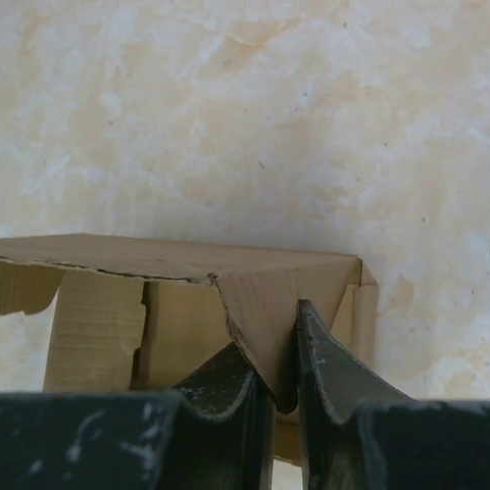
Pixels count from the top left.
How far laterally do the gripper fingers have to travel to be aligned with the box @ <159, 300>? -> left: 89 mm
How far must the end effector move forward until its tips are level with the box @ <159, 300>? -> about 84 mm
